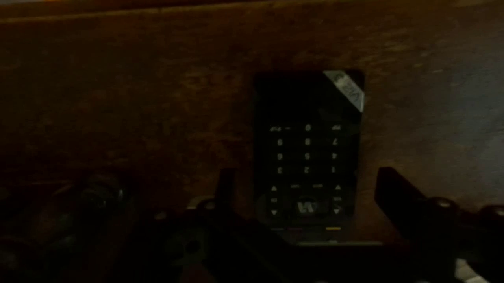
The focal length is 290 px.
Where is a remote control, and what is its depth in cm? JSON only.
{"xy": [308, 101], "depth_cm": 14.1}
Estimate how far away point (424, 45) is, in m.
0.159
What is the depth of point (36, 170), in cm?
17.9
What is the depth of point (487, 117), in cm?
17.0
